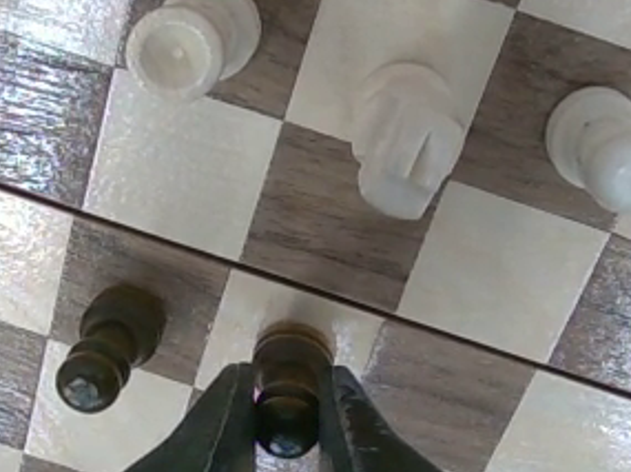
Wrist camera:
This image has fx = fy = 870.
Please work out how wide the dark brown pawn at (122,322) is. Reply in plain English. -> For the dark brown pawn at (122,322), the width is 11 mm.
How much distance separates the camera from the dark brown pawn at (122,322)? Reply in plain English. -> By my estimate, the dark brown pawn at (122,322) is 159 mm from the camera.
